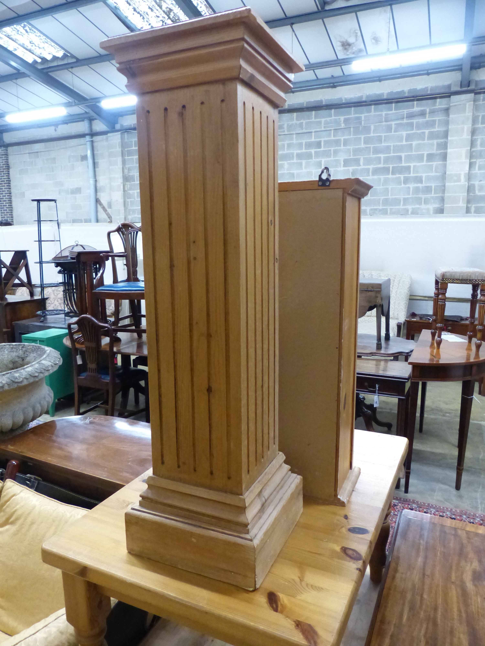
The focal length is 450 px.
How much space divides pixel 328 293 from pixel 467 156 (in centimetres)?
534

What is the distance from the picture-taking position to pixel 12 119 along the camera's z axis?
7621mm

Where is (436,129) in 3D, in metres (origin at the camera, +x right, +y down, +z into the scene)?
(2.29, -2.29, 5.34)

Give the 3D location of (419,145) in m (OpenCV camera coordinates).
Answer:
(2.13, -2.13, 5.43)

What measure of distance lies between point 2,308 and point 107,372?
215 cm

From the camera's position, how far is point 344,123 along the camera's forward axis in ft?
19.0

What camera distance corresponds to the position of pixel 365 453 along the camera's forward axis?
1.06m

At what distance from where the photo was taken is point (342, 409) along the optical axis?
32.7 inches

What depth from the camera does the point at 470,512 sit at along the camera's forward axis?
2221 millimetres

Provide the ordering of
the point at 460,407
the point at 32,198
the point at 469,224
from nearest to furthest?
the point at 460,407 → the point at 469,224 → the point at 32,198

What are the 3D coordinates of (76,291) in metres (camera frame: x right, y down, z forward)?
(-1.46, -0.28, 3.97)

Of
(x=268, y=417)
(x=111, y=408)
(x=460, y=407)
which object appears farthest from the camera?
(x=111, y=408)

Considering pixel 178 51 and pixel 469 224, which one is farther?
pixel 469 224

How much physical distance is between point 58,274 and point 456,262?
20.0ft

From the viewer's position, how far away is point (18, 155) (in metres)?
8.52

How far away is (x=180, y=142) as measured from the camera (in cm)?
62

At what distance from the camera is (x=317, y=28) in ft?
16.1

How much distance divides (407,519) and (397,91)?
5.55 metres

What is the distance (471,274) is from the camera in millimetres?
2826

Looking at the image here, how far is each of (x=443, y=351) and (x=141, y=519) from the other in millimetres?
2233

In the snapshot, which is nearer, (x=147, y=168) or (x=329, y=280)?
(x=147, y=168)

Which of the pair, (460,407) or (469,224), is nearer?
(460,407)

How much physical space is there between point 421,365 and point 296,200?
1.77m
